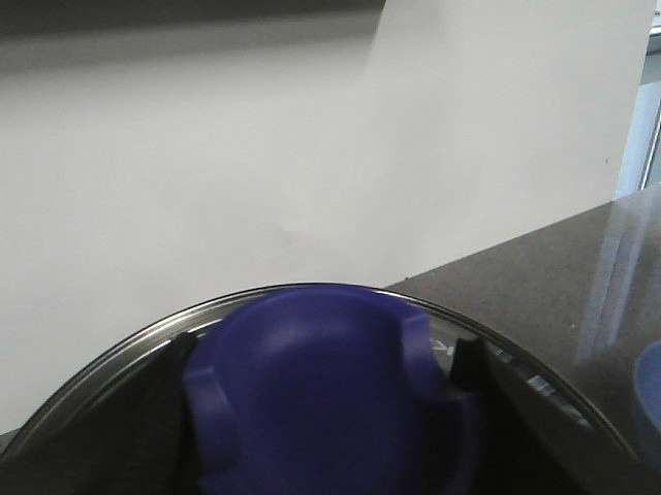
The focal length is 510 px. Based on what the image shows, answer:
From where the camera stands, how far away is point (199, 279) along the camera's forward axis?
418mm

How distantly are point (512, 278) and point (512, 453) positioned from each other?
0.481 metres

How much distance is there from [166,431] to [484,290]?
1.542 ft

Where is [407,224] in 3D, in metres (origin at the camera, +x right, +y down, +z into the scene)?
(0.077, -0.003, 0.515)

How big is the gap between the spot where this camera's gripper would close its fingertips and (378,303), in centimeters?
1.9

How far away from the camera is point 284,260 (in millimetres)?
454

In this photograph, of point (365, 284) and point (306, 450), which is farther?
point (365, 284)

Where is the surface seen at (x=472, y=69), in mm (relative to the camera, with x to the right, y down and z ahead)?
(132, -147, 477)

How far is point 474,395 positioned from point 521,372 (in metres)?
0.078

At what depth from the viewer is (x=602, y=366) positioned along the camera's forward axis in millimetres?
424

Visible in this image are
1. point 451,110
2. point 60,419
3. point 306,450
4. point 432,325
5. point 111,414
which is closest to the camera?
point 111,414

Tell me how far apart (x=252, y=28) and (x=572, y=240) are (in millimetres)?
444

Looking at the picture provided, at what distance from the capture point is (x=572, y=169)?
61.8cm

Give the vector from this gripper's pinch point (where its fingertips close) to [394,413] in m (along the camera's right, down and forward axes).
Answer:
(0.013, 0.004, -0.013)

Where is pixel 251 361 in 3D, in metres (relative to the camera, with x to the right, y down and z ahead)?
(-0.017, 0.028, 0.107)

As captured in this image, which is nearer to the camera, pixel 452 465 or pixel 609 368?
pixel 452 465

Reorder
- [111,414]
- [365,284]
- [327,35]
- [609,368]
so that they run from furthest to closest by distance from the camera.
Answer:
[365,284], [609,368], [327,35], [111,414]

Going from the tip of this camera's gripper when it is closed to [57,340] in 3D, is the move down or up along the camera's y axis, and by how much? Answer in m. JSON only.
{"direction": "down", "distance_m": 0.050}

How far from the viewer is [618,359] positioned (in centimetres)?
43.1

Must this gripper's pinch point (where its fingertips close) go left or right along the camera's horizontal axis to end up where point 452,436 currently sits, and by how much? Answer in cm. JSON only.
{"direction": "right", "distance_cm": 2.3}

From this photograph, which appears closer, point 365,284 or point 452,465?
point 452,465

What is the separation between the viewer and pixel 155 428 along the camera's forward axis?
0.270ft

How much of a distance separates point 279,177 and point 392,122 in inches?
4.61

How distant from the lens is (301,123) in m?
0.408

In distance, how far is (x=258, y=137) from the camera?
39.4 centimetres

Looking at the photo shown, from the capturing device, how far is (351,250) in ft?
1.608

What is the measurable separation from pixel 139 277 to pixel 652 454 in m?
0.360
